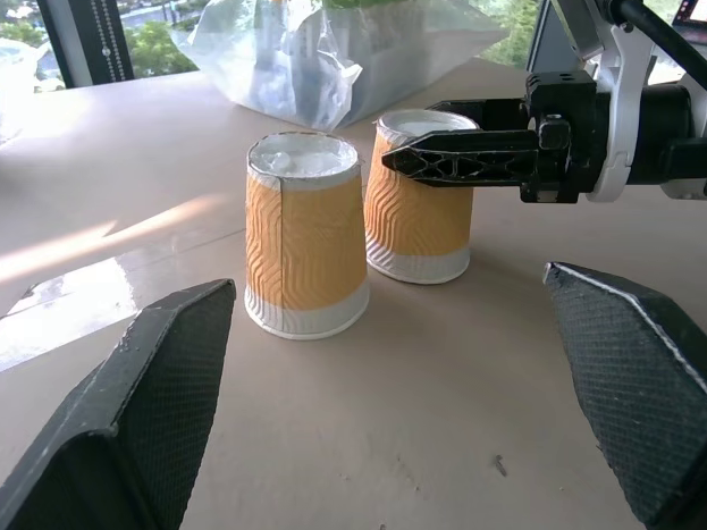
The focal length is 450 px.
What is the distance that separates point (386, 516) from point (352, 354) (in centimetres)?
8.3

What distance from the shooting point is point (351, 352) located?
232 millimetres

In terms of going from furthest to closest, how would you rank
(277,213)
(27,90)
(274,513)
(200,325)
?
(27,90), (277,213), (274,513), (200,325)

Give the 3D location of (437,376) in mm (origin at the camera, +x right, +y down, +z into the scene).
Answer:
(41, 55, 220)

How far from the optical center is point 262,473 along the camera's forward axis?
0.177 metres

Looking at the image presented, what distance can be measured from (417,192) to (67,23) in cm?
78.5

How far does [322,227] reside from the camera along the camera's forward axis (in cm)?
21.0

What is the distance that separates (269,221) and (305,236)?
0.061ft

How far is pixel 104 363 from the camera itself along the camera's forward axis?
6.6 centimetres

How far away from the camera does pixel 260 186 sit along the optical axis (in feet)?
0.670

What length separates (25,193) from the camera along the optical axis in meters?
0.368

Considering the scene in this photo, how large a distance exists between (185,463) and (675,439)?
0.244 feet

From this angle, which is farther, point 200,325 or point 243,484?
point 243,484

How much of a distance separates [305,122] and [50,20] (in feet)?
2.078

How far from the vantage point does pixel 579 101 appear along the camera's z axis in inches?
7.79

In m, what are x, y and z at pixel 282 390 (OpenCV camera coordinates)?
(-0.034, 0.060, 0.211)

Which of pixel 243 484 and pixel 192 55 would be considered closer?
pixel 243 484

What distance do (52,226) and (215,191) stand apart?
0.411 ft

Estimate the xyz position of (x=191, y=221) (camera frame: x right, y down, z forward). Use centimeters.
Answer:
(-12.4, -3.3, 34.1)

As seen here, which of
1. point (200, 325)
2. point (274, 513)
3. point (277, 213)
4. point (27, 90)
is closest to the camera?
point (200, 325)

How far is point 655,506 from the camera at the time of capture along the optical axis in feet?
0.216

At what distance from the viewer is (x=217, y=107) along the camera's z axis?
1.879 feet
